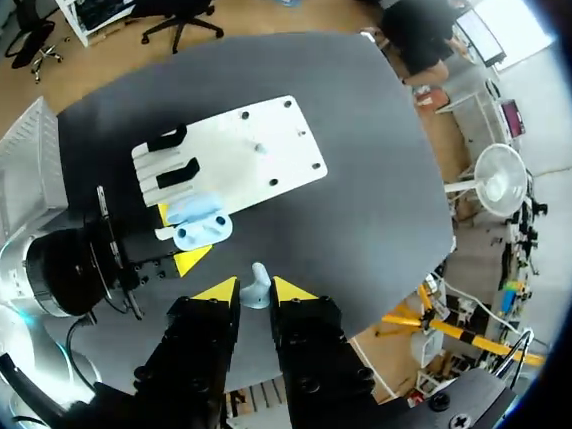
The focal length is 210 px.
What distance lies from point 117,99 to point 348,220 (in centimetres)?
49.2

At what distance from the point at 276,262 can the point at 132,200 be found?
25.4 centimetres

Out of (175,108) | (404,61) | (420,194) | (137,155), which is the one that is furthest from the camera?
(404,61)

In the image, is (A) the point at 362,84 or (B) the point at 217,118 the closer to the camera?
(B) the point at 217,118

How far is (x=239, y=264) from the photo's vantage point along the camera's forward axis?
31.7 centimetres

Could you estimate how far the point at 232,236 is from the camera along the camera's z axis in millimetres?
315

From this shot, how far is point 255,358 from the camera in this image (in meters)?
0.321

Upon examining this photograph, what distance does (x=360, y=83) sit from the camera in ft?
1.320

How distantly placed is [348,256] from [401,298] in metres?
0.208

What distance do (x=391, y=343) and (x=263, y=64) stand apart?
2.100 meters

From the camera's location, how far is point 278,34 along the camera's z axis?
0.350 metres

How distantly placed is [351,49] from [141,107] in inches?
20.15

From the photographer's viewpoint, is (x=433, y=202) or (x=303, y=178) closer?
(x=303, y=178)

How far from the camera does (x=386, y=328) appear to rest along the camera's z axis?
1454mm

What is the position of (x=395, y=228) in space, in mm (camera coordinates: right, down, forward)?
(235, 32, 409)

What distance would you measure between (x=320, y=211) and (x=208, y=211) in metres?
0.232

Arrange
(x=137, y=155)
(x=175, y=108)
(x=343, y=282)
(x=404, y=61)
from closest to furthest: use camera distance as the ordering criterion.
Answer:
(x=137, y=155) < (x=175, y=108) < (x=343, y=282) < (x=404, y=61)

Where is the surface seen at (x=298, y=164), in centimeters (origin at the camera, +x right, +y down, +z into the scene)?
(2.1, -8.2, 34.2)

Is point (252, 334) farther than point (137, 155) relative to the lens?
Yes

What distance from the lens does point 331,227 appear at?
0.363m

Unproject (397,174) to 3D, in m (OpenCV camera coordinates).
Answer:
(0.248, -0.084, 0.417)

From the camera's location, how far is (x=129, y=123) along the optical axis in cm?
26.6

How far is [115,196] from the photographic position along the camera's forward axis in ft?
0.855
